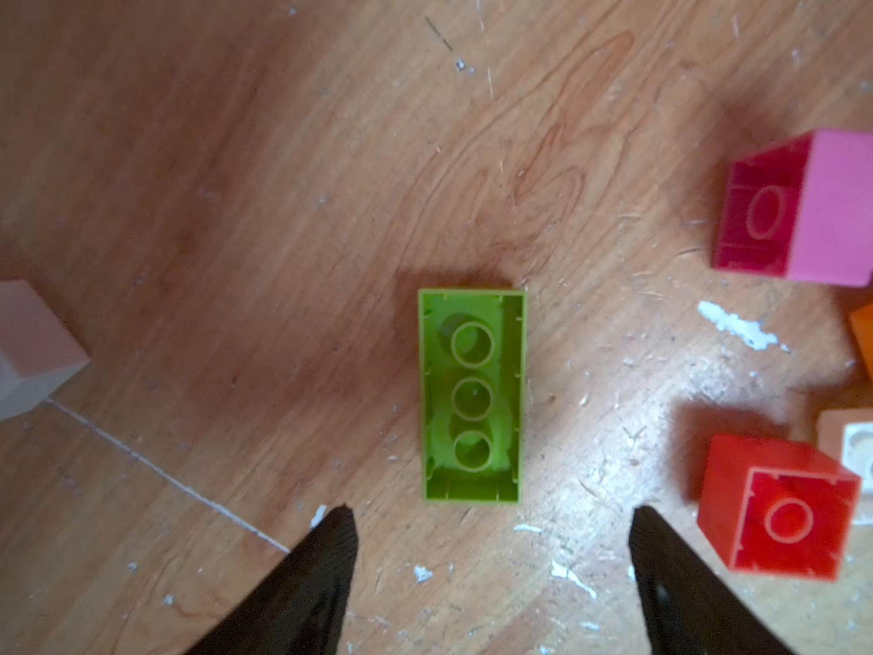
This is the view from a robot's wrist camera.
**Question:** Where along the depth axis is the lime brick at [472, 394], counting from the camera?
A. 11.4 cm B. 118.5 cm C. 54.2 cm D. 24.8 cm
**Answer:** A.

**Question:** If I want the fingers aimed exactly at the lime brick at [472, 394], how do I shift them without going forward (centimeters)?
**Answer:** left by 0.5 cm, up by 1.7 cm

